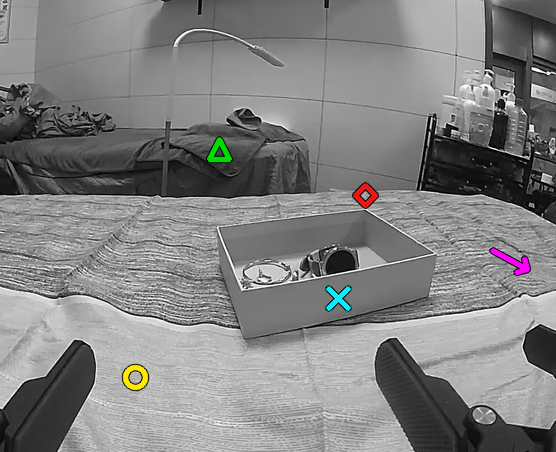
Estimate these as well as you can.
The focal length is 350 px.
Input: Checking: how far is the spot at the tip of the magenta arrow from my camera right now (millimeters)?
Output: 373 mm
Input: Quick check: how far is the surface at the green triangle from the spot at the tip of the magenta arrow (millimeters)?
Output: 881 mm
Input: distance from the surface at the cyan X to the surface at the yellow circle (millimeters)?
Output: 179 mm
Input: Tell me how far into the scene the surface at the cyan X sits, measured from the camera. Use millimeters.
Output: 299 mm
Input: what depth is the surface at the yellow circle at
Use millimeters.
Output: 218 mm
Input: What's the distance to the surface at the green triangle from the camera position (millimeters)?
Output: 1036 mm
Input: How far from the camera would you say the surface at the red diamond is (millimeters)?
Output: 656 mm
